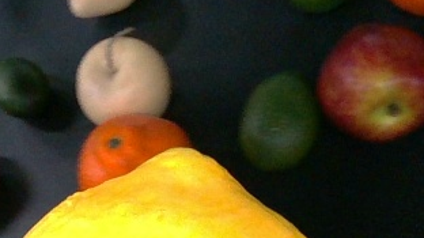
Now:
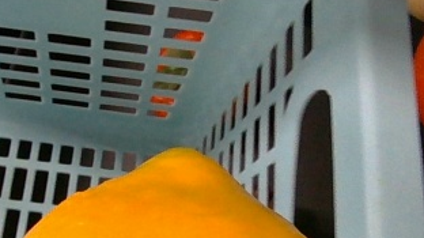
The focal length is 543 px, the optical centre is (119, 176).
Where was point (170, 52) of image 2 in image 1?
out of view
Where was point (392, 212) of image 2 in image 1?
out of view
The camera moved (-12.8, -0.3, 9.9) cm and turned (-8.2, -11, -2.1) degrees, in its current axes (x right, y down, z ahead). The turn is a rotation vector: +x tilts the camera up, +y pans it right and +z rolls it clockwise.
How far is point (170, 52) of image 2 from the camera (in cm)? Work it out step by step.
Match in image 1: out of view, so can't triangulate
Depth by eye ~ 28.3 cm
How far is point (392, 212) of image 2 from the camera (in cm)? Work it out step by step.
Match in image 1: out of view, so can't triangulate
Depth by eye ~ 14.9 cm
